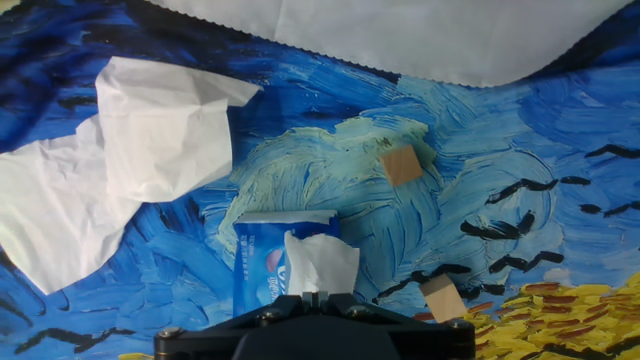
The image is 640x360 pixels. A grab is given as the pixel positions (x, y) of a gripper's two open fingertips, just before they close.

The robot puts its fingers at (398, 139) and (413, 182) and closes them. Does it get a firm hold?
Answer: Yes

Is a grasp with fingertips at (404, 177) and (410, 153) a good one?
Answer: No

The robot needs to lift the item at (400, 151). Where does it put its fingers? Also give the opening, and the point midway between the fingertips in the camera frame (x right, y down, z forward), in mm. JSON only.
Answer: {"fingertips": [[372, 175], [423, 153]], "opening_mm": 51, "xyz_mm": [70, -10, 418]}

